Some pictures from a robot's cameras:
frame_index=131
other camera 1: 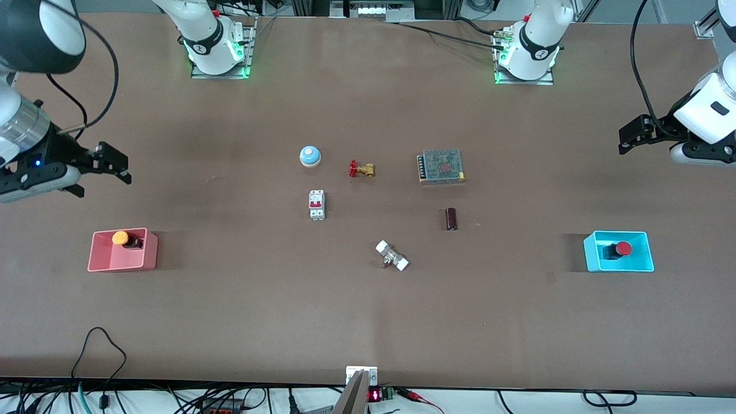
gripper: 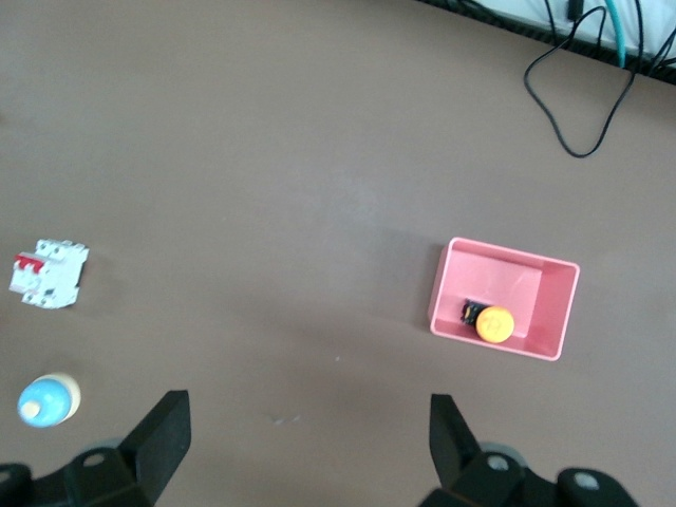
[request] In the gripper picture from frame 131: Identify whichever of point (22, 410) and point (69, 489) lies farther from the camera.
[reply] Point (22, 410)
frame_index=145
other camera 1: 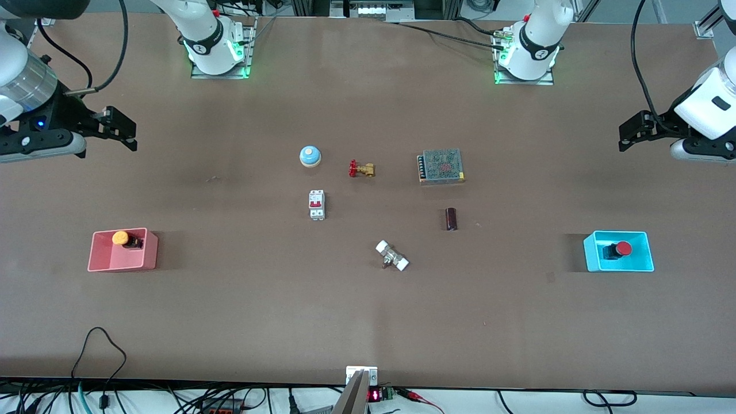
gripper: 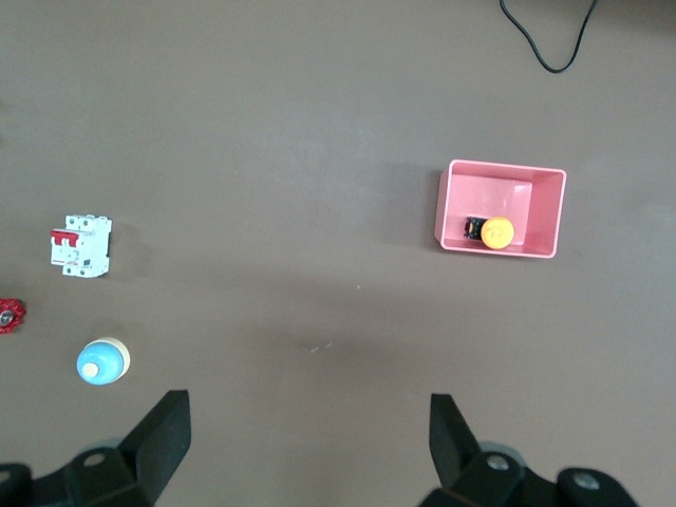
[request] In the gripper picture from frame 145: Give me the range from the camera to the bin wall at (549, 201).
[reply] 20.4 inches
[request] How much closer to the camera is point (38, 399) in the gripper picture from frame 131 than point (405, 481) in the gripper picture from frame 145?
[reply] 4.4 inches
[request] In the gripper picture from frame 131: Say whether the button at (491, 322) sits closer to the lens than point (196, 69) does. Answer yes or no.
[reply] Yes
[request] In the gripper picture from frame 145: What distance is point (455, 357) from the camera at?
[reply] 23.1 inches
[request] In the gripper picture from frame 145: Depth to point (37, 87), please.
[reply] 21.3 inches
